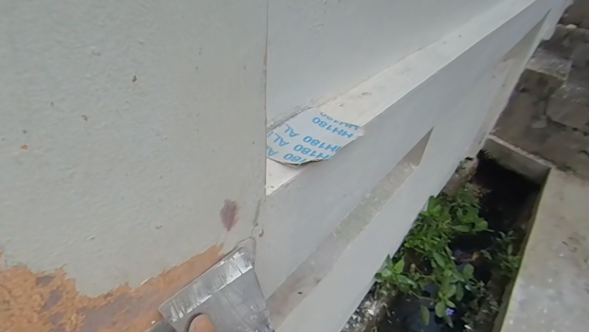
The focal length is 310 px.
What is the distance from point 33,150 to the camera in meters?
0.11

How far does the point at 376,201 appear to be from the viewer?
0.95 m

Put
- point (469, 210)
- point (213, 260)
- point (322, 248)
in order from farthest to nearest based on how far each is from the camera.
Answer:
1. point (469, 210)
2. point (322, 248)
3. point (213, 260)

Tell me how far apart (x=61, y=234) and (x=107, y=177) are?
3.0cm

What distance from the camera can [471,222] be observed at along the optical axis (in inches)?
83.47

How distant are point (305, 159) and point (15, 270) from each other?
0.21 metres

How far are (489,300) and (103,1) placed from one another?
2081 mm

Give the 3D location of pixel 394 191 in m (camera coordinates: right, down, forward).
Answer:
(0.331, 0.083, 1.022)

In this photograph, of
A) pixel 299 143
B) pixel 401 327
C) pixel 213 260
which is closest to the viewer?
pixel 213 260

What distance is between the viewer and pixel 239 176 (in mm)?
210

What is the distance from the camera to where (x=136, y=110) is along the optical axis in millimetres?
132

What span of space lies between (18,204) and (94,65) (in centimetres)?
5.9

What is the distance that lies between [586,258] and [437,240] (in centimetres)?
84.4

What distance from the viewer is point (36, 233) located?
0.408 ft

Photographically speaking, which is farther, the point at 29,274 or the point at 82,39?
the point at 29,274

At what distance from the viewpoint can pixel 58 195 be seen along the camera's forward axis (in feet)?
0.41

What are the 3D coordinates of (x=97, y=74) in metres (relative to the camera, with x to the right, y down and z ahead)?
(-0.073, -0.034, 0.115)

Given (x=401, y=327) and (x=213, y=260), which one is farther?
(x=401, y=327)

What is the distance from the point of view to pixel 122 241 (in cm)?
15.9

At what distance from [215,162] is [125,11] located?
9.1cm

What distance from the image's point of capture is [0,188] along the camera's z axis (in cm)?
10.8

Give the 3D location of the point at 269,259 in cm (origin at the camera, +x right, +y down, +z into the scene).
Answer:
(-2.6, 9.5, 31.6)

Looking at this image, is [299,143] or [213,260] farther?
[299,143]
